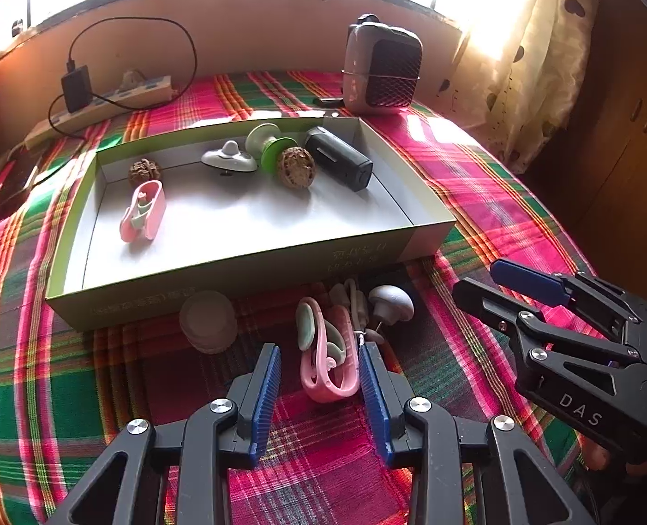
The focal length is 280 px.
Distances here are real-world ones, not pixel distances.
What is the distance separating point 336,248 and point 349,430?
3.54 inches

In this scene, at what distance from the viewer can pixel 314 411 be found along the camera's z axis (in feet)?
0.392

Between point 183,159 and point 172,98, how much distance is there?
0.715 feet

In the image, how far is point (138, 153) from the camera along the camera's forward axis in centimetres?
18.6

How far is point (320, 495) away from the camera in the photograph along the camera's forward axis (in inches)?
3.71

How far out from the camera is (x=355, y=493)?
0.096 m

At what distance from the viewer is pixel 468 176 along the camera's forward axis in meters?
0.294

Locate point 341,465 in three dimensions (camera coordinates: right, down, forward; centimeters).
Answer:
(0.9, 9.1, 10.5)

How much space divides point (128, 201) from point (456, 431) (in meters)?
0.240

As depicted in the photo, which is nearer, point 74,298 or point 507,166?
point 74,298

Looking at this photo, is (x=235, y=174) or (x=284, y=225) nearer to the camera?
(x=284, y=225)

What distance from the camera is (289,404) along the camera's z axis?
0.394ft

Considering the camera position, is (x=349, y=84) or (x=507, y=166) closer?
(x=349, y=84)

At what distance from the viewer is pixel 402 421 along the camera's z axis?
0.069m

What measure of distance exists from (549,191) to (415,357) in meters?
0.848

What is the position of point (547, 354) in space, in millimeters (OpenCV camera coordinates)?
(84, 33, 78)

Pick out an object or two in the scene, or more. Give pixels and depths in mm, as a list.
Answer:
- pink case (143, 212): 163 mm
- pale round puck (208, 321): 120 mm
- white mushroom-shaped knob (391, 304): 139 mm
- shallow green-rimmed box (245, 261): 126 mm

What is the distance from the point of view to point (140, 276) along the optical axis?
10.6cm
